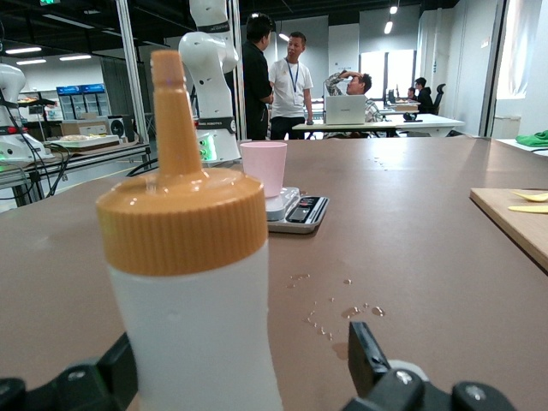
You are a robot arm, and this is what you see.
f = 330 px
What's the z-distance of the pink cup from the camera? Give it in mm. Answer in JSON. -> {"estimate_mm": 508}
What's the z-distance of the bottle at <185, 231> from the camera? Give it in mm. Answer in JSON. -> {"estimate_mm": 82}
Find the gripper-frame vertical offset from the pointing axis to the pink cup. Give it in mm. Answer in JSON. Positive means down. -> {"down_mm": -94}
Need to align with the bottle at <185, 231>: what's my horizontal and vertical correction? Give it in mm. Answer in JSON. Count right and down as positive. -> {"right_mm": -12, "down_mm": -63}
